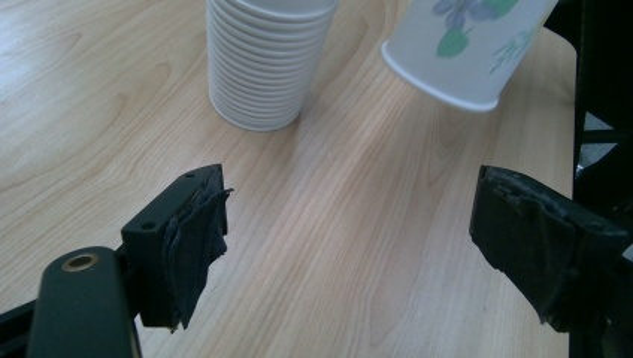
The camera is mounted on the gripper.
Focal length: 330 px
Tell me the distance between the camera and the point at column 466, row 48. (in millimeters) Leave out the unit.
146
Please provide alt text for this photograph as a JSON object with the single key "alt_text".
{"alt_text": "Two black gripper fingers above a light wooden table, with a stack of white cups and a tilted cup bearing a floral print near the top of the frame."}
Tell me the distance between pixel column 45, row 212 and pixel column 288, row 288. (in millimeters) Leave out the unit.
140
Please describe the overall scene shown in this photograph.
The photograph shows a light wood-grain table viewed from above, with two dark gripper fingers entering from the left and right. A stack of nested white cups stands near the top, and to its right is a tilted white cup decorated with a purple flower and green leaves. Dark objects are partly visible beyond the right edge of the table.
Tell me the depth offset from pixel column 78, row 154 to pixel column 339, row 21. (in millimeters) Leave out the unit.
132
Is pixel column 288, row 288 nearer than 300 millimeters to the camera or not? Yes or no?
yes
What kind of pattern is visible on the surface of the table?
The table surface displays a light wood-grain pattern.
